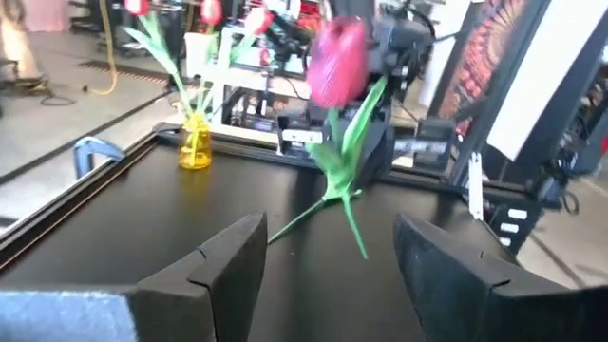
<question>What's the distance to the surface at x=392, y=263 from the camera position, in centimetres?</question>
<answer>48.0cm</answer>
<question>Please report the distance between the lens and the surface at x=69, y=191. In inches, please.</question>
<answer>18.4in</answer>
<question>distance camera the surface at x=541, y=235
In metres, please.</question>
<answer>2.387m</answer>
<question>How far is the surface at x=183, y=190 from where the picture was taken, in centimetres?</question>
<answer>55.1cm</answer>
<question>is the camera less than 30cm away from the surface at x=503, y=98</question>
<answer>no</answer>
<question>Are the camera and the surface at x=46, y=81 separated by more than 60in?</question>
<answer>yes</answer>
